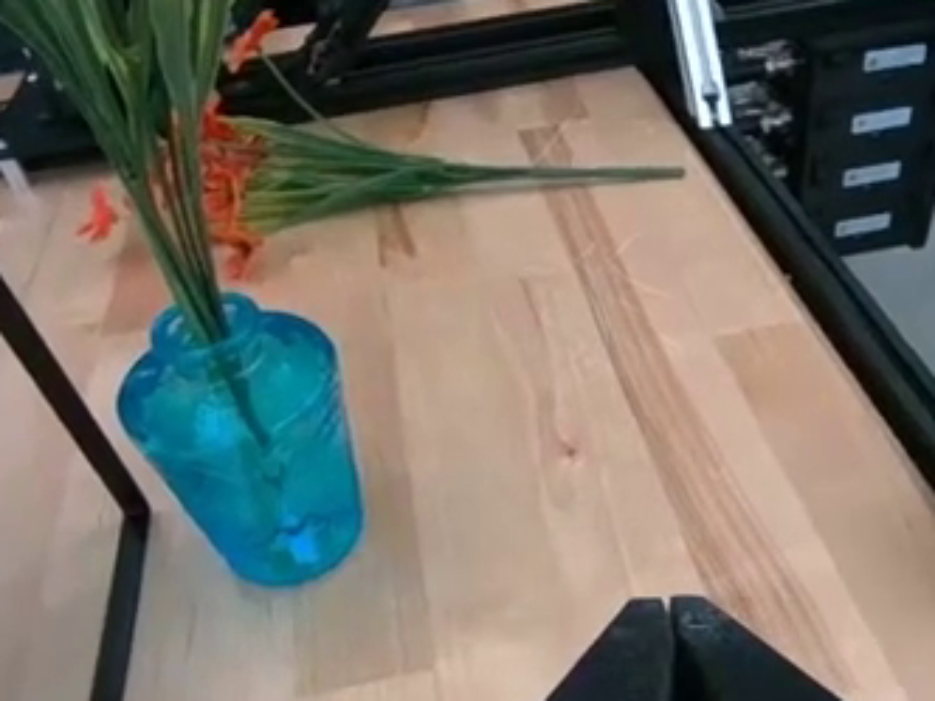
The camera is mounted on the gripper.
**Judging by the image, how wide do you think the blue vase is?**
Best guess: 0.067 m.

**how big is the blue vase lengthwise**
About 0.104 m, I think.

